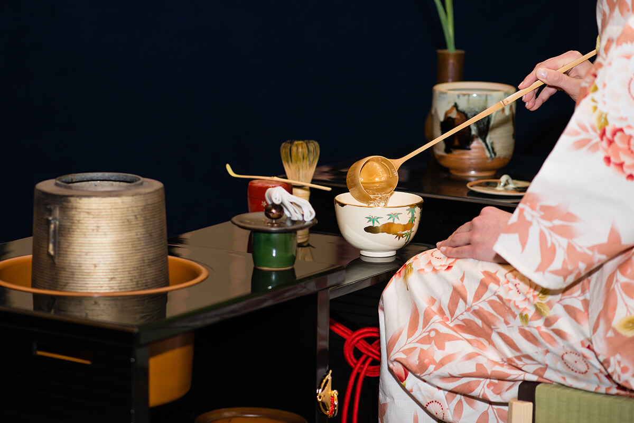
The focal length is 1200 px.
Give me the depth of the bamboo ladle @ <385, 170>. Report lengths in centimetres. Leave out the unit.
162.9
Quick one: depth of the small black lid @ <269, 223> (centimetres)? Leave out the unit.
136.7
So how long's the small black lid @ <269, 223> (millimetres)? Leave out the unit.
97
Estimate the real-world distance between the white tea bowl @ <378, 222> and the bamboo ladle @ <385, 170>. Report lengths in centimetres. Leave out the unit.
10.3
